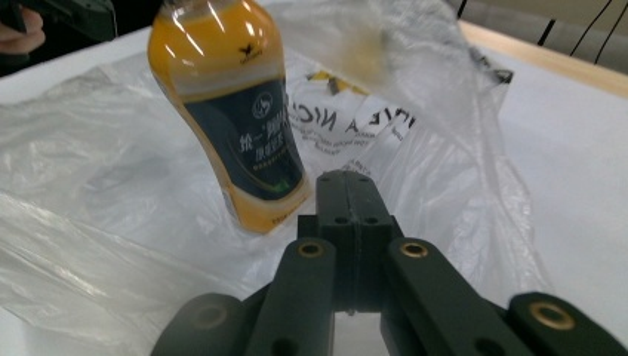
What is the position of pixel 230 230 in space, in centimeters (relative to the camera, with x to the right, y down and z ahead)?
(-5.6, 3.6, 21.7)

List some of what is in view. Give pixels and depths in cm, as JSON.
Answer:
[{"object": "bottle", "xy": [233, 111], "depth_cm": 14.8}]

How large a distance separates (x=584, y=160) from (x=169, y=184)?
1.010 ft

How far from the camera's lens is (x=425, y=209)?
0.202 meters

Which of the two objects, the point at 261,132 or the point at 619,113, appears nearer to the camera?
the point at 261,132

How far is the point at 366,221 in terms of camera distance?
0.277 ft

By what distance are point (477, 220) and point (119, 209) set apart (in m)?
0.255

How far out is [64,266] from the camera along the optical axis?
211 millimetres

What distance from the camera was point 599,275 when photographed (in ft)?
0.580

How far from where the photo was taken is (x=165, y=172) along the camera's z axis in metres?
0.263

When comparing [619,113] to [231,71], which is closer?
[231,71]

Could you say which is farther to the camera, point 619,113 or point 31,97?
point 31,97

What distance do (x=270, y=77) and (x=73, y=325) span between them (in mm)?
192

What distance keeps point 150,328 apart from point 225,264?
5.6 centimetres

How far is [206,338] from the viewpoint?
0.052 m

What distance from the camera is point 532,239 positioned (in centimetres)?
19.2

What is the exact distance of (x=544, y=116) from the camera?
261mm

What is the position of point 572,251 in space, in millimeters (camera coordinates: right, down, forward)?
(152, 43, 187)
